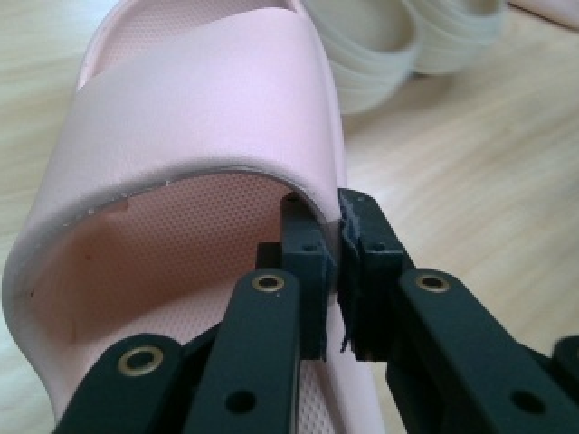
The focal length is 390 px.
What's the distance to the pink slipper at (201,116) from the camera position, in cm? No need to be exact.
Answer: 10 cm
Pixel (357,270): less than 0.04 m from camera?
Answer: no
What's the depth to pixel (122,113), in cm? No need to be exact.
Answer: 10 cm
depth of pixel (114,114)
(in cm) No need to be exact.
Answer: 11 cm
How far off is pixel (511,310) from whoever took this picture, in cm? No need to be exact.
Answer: 26 cm
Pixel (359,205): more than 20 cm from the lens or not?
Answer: no
